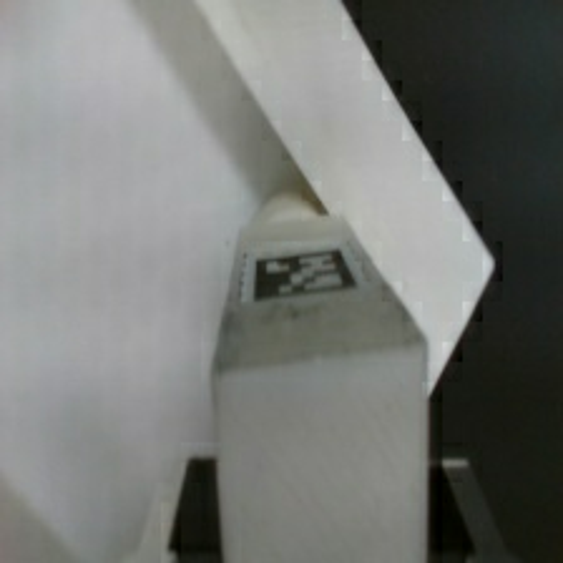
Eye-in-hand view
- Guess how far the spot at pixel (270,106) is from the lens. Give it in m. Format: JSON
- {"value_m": 0.113}
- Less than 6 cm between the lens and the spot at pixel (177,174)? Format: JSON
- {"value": false}
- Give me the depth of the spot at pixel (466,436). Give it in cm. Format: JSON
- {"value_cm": 16.3}
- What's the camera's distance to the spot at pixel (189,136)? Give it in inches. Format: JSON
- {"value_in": 5.4}
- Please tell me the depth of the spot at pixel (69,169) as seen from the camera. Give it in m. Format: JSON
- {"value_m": 0.137}
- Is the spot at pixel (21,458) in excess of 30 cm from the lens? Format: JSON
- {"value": false}
